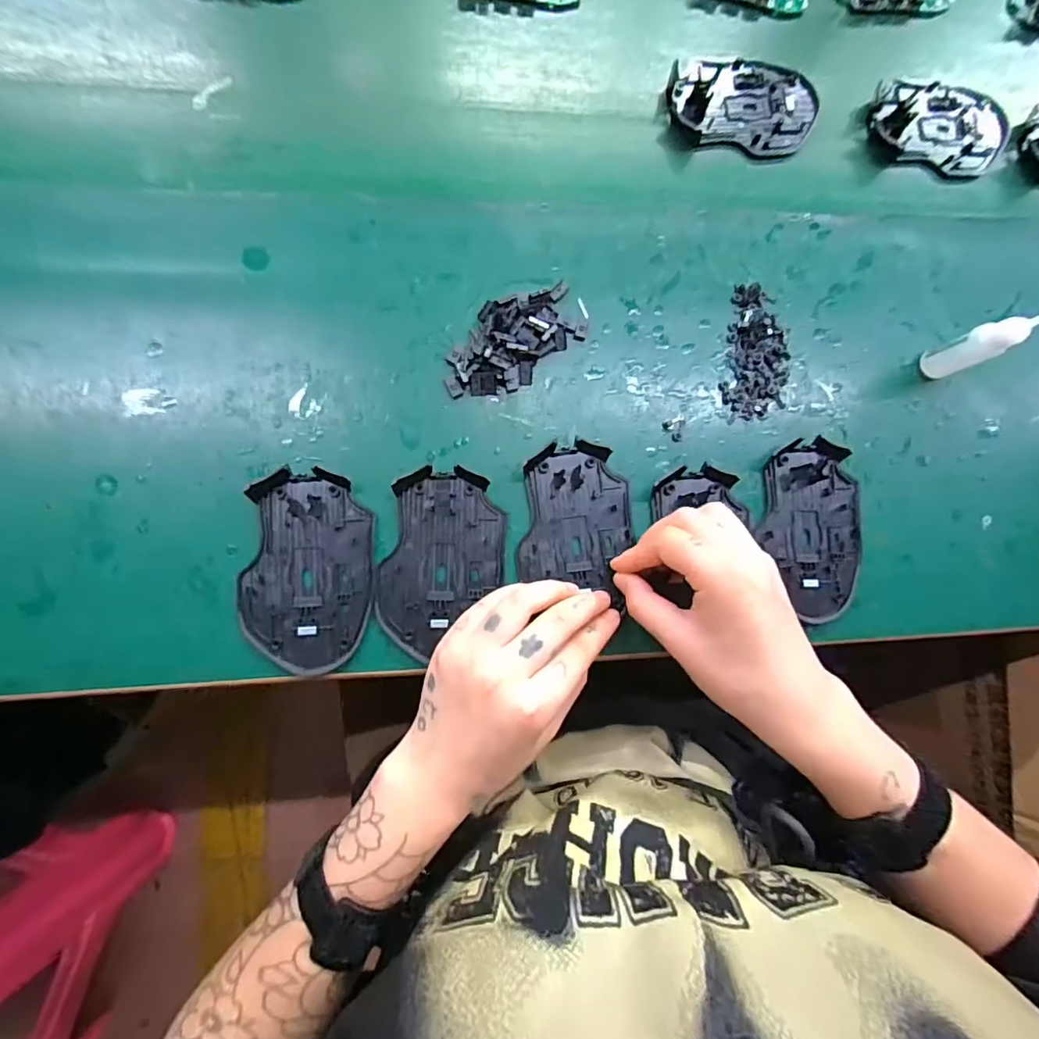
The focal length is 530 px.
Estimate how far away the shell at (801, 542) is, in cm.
34.7
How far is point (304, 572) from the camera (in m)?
0.301
